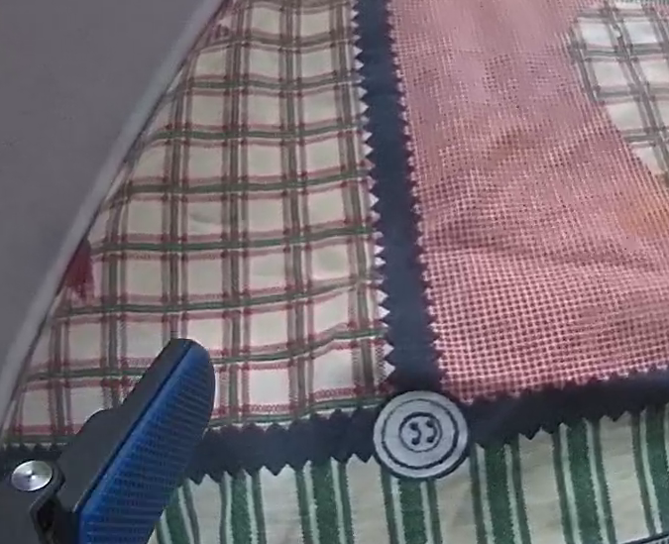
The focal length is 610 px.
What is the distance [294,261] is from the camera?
18.0cm

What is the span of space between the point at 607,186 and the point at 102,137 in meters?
0.161

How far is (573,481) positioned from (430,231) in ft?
0.268

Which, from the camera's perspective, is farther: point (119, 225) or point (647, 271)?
point (119, 225)

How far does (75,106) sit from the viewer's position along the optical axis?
16.6 cm

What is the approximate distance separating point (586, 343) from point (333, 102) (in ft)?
0.362

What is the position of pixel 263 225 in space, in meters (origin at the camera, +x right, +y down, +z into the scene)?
(-0.022, -0.014, 0.185)

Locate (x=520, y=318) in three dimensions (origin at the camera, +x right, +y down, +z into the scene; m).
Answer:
(0.049, 0.013, 0.156)

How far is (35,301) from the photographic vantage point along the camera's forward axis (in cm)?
18.0

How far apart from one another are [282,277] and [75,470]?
0.340 feet

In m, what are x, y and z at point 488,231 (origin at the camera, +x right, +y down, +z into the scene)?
(0.044, -0.011, 0.173)

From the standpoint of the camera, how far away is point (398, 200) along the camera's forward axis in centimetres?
18.2

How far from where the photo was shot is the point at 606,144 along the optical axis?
0.180 m

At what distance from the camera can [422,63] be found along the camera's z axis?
0.197 metres

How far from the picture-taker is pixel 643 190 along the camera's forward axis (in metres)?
0.172

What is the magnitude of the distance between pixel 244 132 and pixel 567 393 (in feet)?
0.415

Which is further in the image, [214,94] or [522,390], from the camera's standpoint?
[214,94]

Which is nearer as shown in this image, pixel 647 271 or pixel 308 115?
pixel 647 271

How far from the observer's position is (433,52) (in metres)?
0.198

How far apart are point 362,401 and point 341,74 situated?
0.109m

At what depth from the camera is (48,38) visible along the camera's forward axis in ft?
0.468
